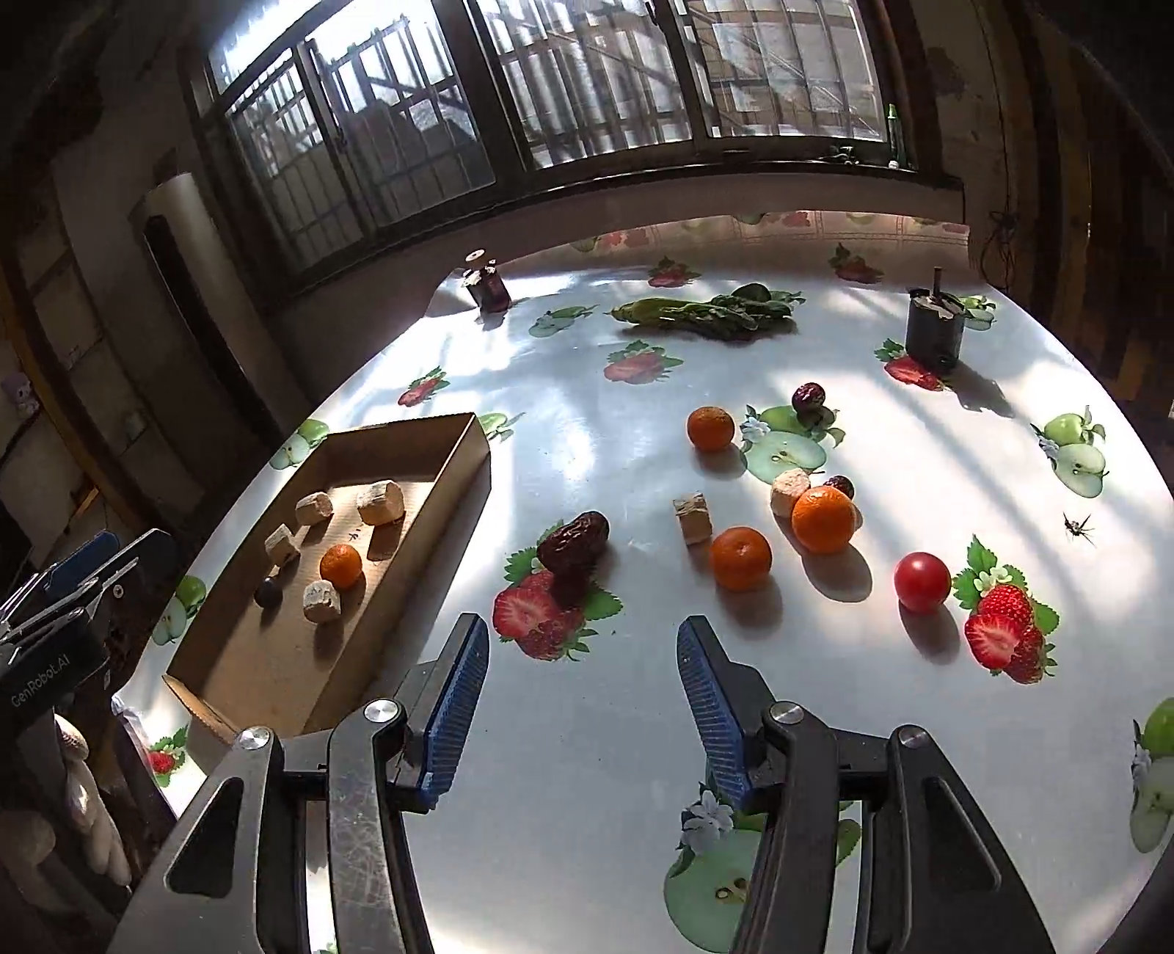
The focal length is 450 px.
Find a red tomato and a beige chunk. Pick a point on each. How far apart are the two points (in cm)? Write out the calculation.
Red tomato: at (923, 577), depth ≈ 16.7 cm
Beige chunk: at (690, 508), depth ≈ 23.6 cm
Gap in the image plane ≈ 11.0 cm
Depth gap = 23.6 − 16.7 = 6.9 cm
Distance = √(gap in the image plane² + depth gap²) = √(11.0² + 6.9²) = 13.0 cm
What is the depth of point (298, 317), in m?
1.621
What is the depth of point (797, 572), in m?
0.219
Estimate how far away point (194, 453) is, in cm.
142.7
